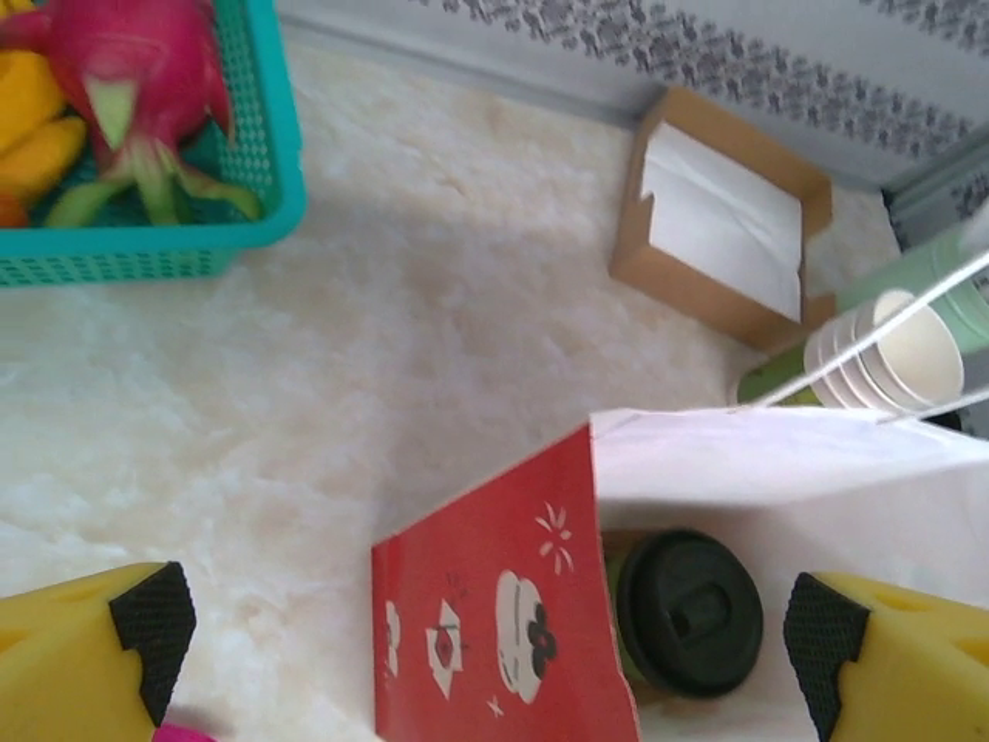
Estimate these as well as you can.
Query: Given the fingertips' 400 mm straight-line range, does the coffee lie in range?
[a] No
[b] Yes
Result: b
Query: Determine whether the paper bag at (742,464) lies to the right or left of the gripper in image coordinates.
[a] left
[b] right
Result: b
Query: The teal basket at (263,155) is the target. Which way does the coffee have to move in the image to reach it, right or left?
[a] left
[b] right
Result: a
Query: Which way in the image, up or down, should the robot move the paper bag at (742,464) to put it at the teal basket at (263,155)?
[a] up
[b] down
Result: a
